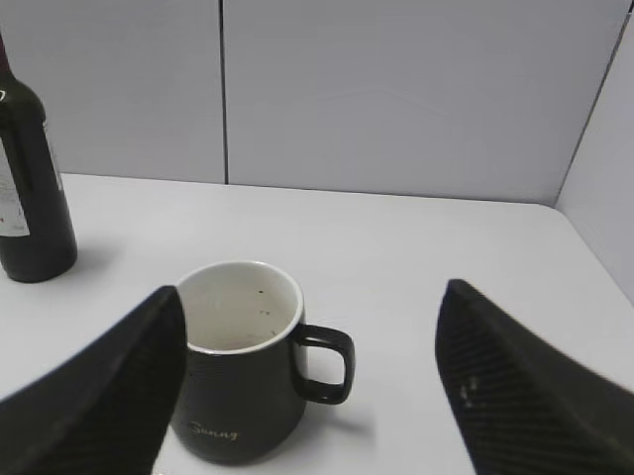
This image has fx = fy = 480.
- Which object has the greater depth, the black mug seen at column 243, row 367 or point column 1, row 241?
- It's point column 1, row 241.
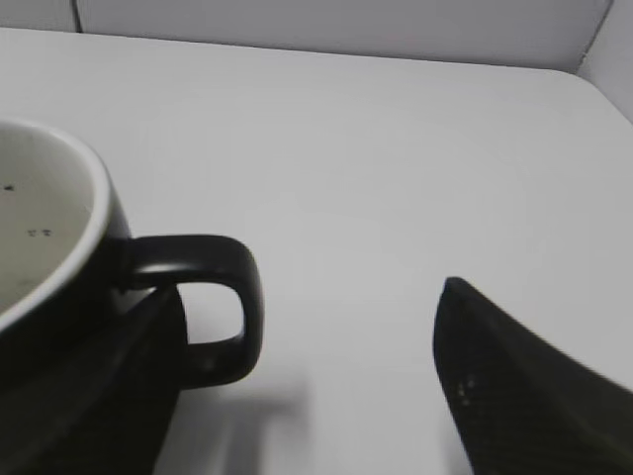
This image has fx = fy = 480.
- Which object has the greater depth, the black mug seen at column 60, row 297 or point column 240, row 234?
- It's point column 240, row 234.
